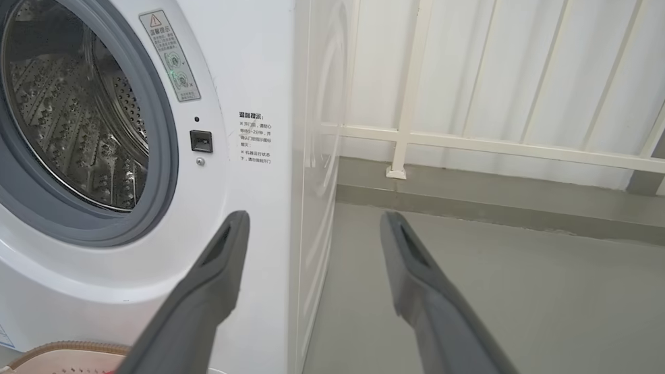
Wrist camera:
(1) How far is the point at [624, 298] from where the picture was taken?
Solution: ~873 millimetres
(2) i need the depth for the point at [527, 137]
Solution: ~1180 millimetres
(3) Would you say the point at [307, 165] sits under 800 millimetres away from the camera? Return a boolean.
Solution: True
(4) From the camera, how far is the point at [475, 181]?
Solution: ~1284 millimetres
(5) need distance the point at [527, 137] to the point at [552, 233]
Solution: ~331 millimetres
